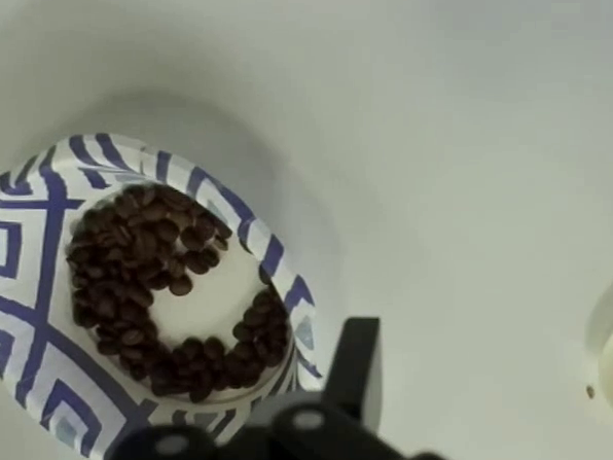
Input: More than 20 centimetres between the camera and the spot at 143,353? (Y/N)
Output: Y
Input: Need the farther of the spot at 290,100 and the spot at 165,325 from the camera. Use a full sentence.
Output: Of the spot at 290,100 and the spot at 165,325, the camera is farther from the spot at 165,325.
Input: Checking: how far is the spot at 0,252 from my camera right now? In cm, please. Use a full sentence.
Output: In this image, the depth of the spot at 0,252 is roughly 31.3 centimetres.
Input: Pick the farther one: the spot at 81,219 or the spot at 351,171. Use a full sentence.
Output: Of the pair the spot at 81,219 and the spot at 351,171, the one farther out is the spot at 81,219.
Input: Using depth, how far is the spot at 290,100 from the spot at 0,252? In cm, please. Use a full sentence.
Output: The distance of the spot at 290,100 from the spot at 0,252 is about 12.9 centimetres.
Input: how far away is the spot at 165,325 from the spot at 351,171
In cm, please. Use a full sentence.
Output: The Euclidean distance from the spot at 351,171 to the spot at 165,325 measures 11.5 centimetres.
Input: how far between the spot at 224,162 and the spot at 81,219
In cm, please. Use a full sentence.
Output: The distance separating the spot at 224,162 and the spot at 81,219 is roughly 7.0 centimetres.
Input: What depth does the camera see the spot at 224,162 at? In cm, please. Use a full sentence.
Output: From where the picture was taken, the spot at 224,162 is about 29.3 centimetres away.
